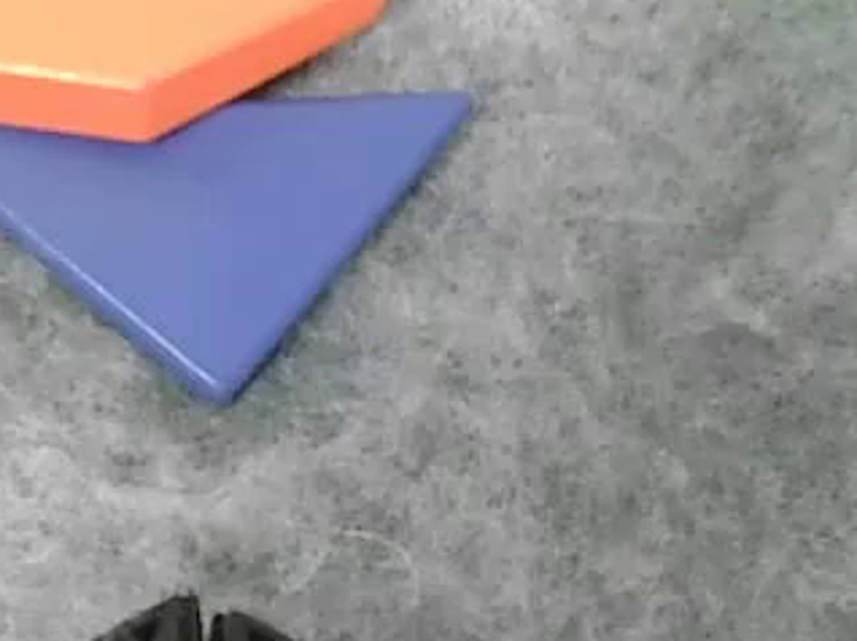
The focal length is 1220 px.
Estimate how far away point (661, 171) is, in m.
0.15
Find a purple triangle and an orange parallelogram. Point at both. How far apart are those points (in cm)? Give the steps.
Purple triangle: at (206, 216), depth: about 13.4 cm
Orange parallelogram: at (33, 20), depth: about 13.2 cm
Difference across the image: about 2.8 cm
Depth difference = 13.4 - 13.2 = 0.2 cm
Total distance = sqrt(difference across the image^2 + depth difference^2) = sqrt(2.8^2 + 0.2^2) = 2.8 cm
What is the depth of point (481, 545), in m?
0.14
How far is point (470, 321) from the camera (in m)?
0.14
